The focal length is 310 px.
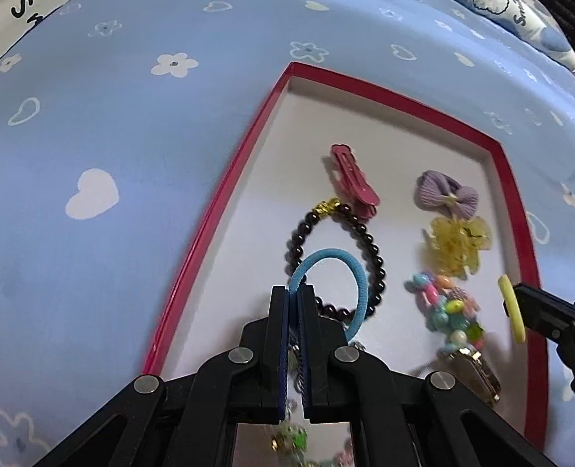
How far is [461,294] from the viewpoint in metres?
0.159

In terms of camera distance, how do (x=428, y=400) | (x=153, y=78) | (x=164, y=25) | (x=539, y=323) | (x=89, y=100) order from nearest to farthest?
1. (x=428, y=400)
2. (x=539, y=323)
3. (x=89, y=100)
4. (x=153, y=78)
5. (x=164, y=25)

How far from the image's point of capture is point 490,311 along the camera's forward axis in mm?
171

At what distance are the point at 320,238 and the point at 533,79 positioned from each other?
684mm

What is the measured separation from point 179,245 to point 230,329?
0.053 meters

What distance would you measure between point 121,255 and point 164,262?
25mm

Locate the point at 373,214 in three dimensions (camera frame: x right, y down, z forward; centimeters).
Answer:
(5.4, -1.2, 18.9)

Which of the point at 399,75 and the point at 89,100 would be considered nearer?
the point at 89,100

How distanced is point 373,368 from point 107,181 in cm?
17.9

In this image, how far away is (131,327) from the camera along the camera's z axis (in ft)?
0.431

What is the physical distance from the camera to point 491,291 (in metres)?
0.179

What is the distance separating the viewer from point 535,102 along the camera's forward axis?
1.254 feet

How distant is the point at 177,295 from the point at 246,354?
0.053 meters

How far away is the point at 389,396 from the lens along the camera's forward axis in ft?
0.210

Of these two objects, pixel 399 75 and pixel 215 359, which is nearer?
pixel 215 359

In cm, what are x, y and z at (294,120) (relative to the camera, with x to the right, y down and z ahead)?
(0.5, -8.7, 22.6)

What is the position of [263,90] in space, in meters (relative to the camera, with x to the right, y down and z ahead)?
(-0.021, -0.119, 0.237)

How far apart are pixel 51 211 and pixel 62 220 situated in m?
0.013

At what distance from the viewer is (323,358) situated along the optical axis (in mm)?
81

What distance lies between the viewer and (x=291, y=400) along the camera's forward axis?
0.420ft

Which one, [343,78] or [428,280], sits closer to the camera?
[428,280]

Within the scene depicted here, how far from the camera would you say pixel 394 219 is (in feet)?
0.640

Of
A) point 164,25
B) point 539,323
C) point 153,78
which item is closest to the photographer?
point 539,323
